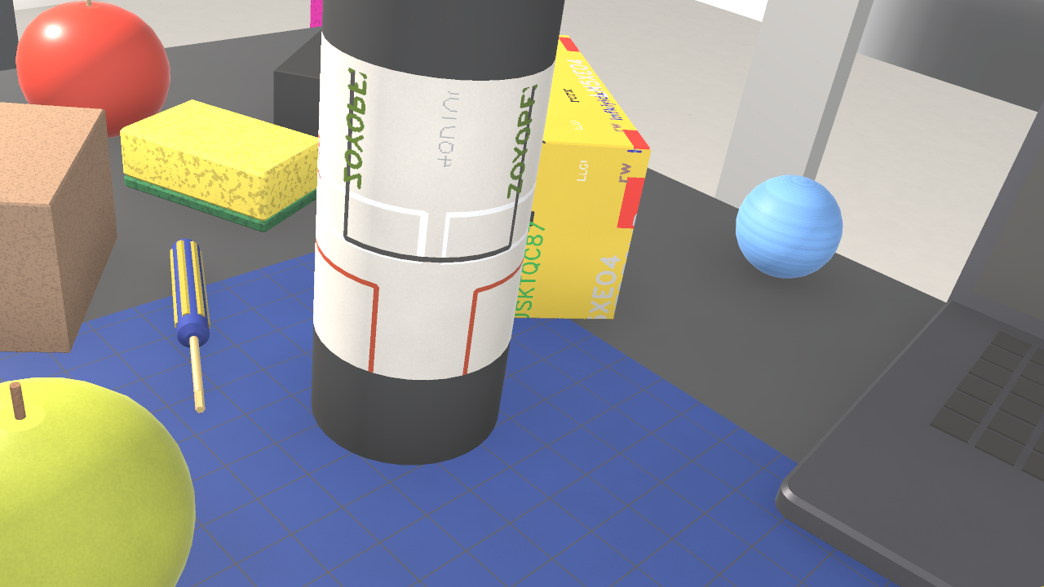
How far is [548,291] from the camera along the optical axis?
444 mm

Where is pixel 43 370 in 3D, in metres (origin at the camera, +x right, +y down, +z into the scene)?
(-0.188, 0.030, 0.369)

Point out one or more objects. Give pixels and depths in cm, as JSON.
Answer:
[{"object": "sponge", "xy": [222, 164], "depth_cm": 47.8}, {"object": "screwdriver", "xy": [190, 306], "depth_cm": 39.7}]

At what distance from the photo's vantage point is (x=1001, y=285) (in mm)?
486

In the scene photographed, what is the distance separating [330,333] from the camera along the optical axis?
1.098ft

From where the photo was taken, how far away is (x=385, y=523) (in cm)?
32.5

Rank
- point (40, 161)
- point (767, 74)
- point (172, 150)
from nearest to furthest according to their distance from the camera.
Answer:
point (40, 161)
point (172, 150)
point (767, 74)

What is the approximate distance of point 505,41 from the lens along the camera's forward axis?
0.275m

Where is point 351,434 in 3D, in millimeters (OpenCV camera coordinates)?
(-63, 53, 349)

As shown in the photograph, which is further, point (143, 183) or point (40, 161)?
point (143, 183)

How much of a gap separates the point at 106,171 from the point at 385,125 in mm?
211

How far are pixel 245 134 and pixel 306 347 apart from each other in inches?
6.30

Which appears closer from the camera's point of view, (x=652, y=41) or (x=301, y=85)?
(x=301, y=85)

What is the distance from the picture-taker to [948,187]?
327.8 cm

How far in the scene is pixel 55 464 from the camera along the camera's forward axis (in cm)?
23.0

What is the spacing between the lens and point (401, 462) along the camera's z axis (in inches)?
13.81

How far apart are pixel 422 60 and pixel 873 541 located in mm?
228

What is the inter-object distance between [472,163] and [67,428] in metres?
0.136
